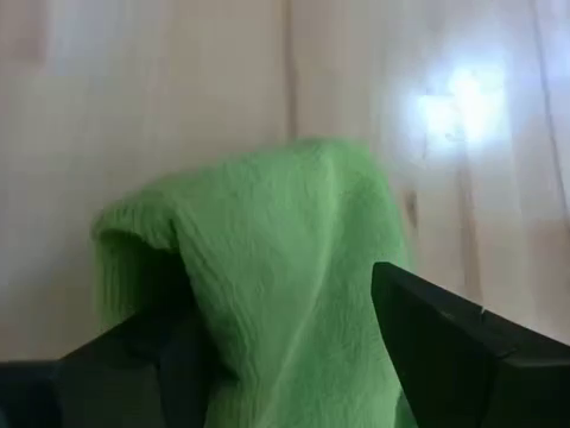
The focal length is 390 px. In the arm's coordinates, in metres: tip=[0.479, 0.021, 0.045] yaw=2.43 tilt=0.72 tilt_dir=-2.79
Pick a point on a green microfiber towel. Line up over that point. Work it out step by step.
Green microfiber towel: at (272, 299)
Spot straight below the gripper: (294, 282)
Gap right in the image ≈ -0.010 m
Gap up in the image ≈ -0.005 m
Image right, in the arm's axes = (cos(yaw), sin(yaw)) = (cos(2.43), sin(2.43)) = (-0.757, 0.653)
Image up, in the arm's axes = (-sin(yaw), cos(yaw)) = (-0.653, -0.757)
Move = gap right × image right + gap up × image up = -0.010 × (-0.757, 0.653) + (-0.005) × (-0.653, -0.757) = (0.011, -0.003) m
Goal = tip + move = (0.479, 0.021) + (0.011, -0.003) = (0.490, 0.018) m
Distance to move = √(0.011² + (-0.003)²) = 0.011 m
Lined up before the move (within 0.02 m)? 0.011 < 0.02, so yes
